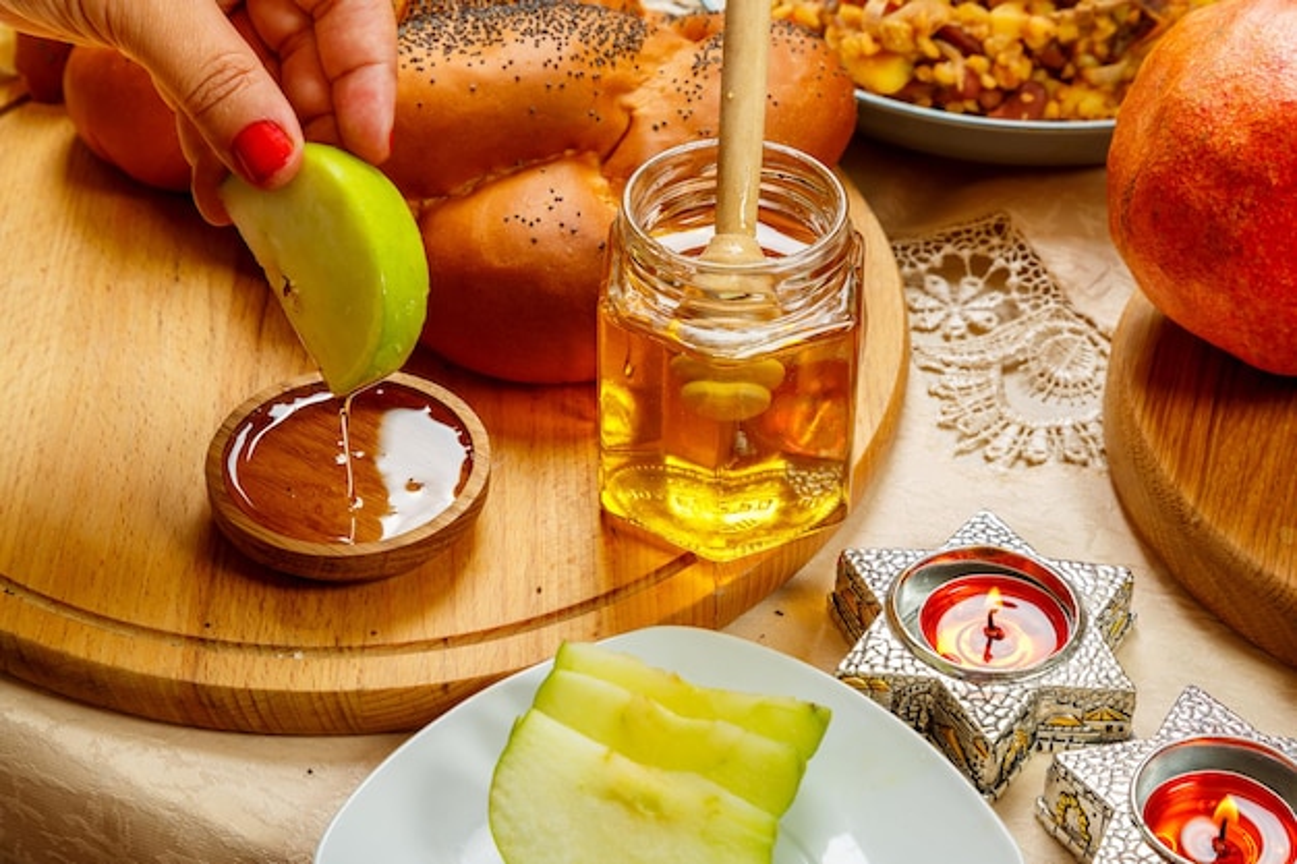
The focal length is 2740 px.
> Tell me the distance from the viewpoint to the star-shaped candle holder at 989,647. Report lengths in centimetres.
Around 62.9 centimeters.
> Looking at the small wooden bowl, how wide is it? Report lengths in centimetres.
Around 6.8 centimeters.
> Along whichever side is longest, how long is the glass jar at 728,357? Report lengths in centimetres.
Around 10.0 centimeters.
